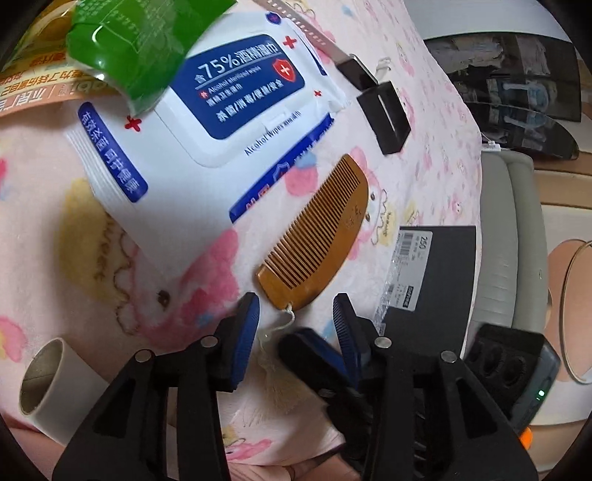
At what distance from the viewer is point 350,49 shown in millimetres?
163

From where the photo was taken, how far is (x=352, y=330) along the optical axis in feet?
0.280

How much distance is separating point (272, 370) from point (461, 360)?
0.371 ft

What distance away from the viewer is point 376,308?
0.215 metres

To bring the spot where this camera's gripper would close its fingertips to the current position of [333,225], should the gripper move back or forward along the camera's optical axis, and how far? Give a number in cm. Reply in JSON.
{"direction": "forward", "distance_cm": 2.2}

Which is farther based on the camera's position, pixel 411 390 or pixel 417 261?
pixel 417 261

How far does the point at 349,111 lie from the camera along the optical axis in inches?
6.73

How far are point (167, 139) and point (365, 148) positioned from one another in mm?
169

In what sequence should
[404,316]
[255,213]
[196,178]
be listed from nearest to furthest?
[196,178] < [255,213] < [404,316]

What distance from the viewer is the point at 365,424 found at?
0.066m

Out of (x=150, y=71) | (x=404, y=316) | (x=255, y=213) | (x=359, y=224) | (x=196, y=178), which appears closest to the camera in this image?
(x=150, y=71)

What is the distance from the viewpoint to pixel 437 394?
51 millimetres

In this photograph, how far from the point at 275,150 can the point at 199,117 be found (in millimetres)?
41

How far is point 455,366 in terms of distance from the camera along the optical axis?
55 millimetres

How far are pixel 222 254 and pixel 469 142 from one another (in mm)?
1175

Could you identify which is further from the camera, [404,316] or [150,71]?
[404,316]

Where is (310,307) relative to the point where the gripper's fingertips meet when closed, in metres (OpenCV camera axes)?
(0.011, 0.009, 0.015)

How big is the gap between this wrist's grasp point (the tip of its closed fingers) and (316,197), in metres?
0.065

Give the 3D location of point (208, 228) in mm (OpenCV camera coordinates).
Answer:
(-34, -5, 85)

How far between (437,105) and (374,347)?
31.24 inches

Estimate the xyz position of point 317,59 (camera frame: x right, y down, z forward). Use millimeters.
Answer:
(16, -130, 124)

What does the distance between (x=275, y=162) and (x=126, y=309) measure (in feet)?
0.309

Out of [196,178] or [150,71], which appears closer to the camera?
[150,71]

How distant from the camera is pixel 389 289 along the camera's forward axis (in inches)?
9.53

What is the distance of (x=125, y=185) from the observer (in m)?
0.061

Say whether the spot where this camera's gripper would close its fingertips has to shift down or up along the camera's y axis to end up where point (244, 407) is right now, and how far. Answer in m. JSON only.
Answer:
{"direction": "down", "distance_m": 0.077}

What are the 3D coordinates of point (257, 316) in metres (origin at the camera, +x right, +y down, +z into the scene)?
(-0.019, 0.038, 0.109)
